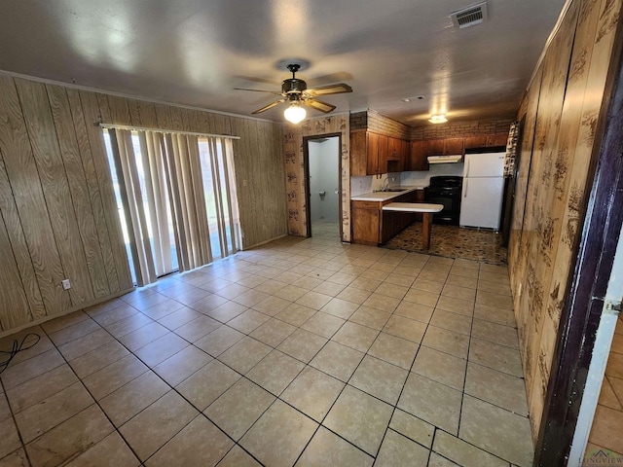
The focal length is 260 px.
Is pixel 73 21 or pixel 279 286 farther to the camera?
pixel 279 286

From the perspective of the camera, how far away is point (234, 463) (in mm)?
1381

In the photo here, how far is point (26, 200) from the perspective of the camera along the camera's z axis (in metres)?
2.63

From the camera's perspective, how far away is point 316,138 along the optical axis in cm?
523

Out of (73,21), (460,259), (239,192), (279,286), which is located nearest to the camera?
(73,21)

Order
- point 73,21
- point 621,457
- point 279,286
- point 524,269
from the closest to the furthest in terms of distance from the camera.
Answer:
point 621,457 < point 73,21 < point 524,269 < point 279,286

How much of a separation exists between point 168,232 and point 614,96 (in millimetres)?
4331

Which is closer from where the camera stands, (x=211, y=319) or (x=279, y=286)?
(x=211, y=319)

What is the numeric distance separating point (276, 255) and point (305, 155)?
2188 millimetres

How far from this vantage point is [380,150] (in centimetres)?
519

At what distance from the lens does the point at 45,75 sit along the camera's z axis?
2.52m

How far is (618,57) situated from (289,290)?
3080 millimetres

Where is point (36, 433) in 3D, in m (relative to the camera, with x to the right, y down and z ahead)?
(-1.68, 1.22, 1.60)

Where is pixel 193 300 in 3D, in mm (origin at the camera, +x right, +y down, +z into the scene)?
(-1440, 812, 3182)

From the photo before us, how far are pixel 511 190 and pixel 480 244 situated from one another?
1.08 meters

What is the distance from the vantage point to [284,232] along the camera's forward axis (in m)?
6.03

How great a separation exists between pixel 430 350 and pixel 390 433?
85cm

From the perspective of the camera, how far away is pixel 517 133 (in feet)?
13.1

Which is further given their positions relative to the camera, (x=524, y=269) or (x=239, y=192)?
(x=239, y=192)

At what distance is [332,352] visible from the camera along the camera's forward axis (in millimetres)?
2182

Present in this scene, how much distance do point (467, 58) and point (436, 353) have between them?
2733mm

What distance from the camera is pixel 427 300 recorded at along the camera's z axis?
9.62 feet

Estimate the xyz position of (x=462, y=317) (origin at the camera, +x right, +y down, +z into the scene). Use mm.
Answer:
(1496, 832, 2582)
